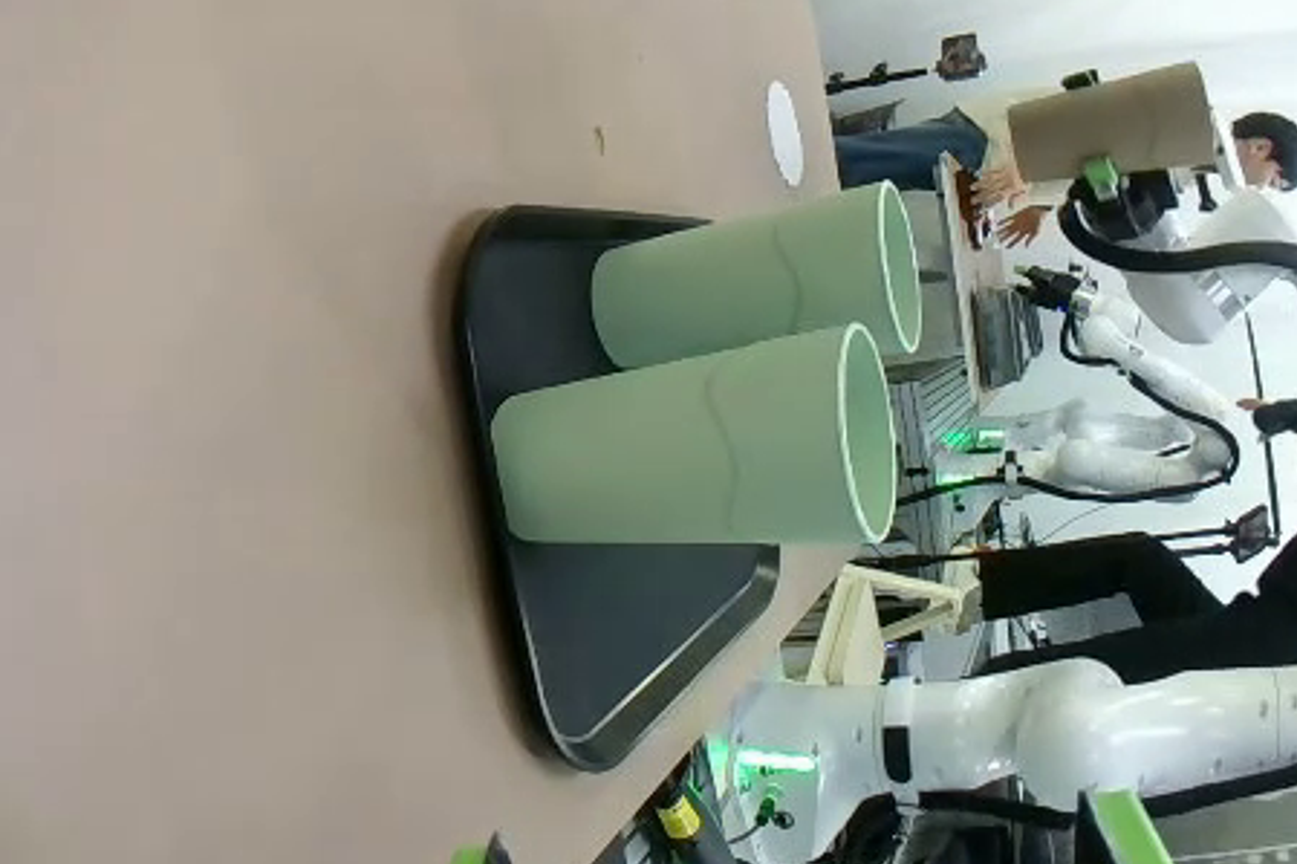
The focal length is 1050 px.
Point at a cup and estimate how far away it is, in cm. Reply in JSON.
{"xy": [752, 446], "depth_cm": 36.8}
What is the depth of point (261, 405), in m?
0.296
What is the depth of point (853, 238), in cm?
45.7
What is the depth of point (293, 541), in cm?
30.5
